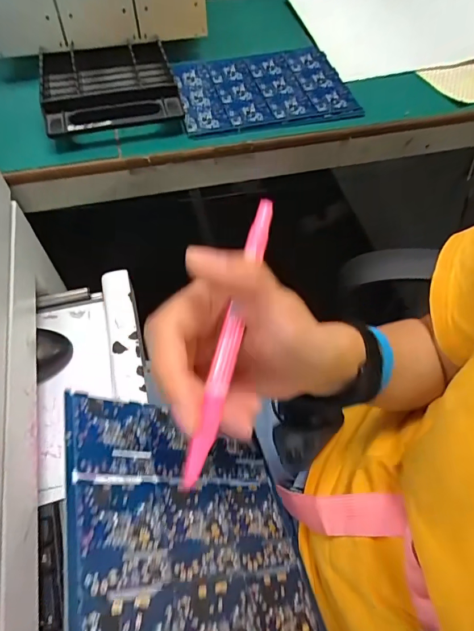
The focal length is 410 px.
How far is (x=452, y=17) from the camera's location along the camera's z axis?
0.715 meters

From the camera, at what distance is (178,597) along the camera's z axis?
177mm

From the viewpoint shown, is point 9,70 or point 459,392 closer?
point 459,392

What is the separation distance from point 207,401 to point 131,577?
0.262ft

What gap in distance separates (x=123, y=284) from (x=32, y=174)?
0.451 feet

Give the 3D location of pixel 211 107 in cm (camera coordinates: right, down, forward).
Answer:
(-2.8, -23.1, 45.4)

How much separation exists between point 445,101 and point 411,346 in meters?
0.303

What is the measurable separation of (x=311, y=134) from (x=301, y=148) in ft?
0.055

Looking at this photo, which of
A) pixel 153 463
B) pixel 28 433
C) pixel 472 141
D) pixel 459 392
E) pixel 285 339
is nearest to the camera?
pixel 285 339

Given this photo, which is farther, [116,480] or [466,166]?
[466,166]

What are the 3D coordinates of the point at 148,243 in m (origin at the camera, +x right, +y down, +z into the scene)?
(-0.115, -0.095, 0.533)

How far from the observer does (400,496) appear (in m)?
0.329

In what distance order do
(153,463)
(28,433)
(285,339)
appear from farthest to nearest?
(28,433), (153,463), (285,339)

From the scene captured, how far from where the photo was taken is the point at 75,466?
0.621 feet

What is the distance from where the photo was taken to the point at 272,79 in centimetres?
48.2

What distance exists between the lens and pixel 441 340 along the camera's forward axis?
1.084 feet

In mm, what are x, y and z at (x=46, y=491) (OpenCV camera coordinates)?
(-161, 149, 345)

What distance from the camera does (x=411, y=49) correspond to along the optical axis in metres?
0.762

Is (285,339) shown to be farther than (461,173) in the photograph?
No

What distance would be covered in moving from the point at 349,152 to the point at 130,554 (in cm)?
45.2

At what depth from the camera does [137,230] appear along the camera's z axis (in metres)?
0.512

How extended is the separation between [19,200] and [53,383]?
19.4 cm

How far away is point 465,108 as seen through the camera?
467 millimetres
